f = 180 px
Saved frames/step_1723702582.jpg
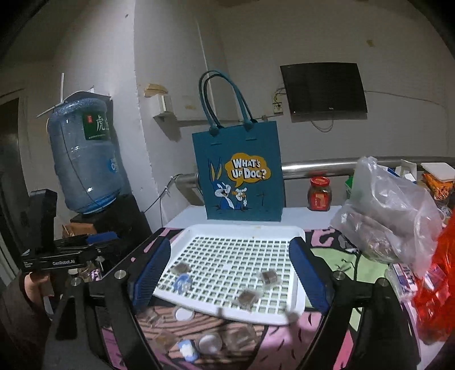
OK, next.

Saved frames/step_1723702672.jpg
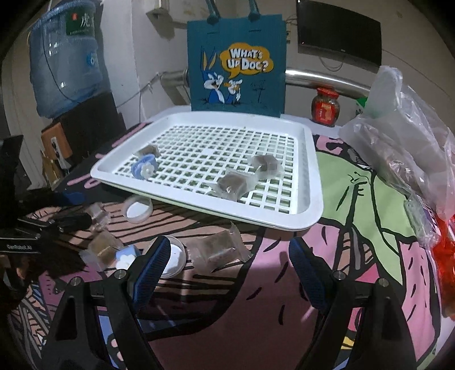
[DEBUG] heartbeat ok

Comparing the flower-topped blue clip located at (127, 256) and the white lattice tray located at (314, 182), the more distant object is the white lattice tray.
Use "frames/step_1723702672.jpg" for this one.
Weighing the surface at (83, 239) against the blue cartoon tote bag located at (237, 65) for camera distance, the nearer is the surface at (83, 239).
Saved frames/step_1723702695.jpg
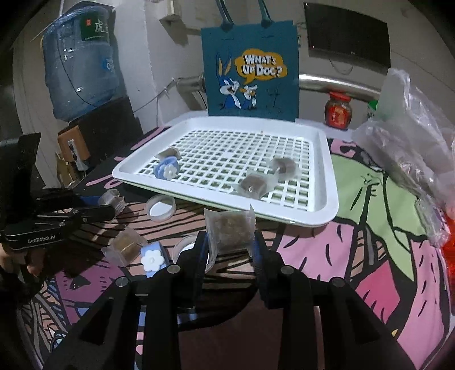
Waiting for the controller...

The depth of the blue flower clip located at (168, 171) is 9 inches.
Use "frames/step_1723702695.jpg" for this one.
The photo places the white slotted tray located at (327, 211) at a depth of 6 inches.
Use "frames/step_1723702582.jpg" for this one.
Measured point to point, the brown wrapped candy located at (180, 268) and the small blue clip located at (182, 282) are 2 inches apart.
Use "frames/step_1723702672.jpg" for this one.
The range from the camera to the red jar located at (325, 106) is 15 inches.
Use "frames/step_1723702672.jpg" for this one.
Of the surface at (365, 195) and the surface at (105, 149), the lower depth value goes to the surface at (365, 195).
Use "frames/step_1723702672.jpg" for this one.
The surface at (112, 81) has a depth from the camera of 17 inches.
